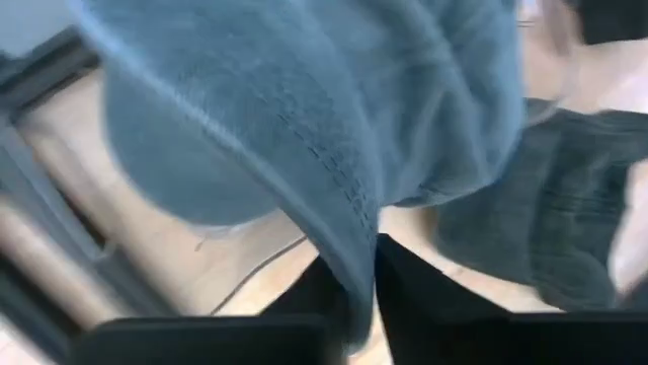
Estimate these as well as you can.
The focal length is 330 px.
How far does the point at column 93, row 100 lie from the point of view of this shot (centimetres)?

22.2 cm.

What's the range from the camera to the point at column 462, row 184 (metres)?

0.161 m.

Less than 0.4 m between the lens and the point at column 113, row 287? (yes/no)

Yes.

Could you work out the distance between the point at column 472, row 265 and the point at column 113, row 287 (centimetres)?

28.0 cm.

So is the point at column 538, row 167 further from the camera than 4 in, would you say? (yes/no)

Yes.

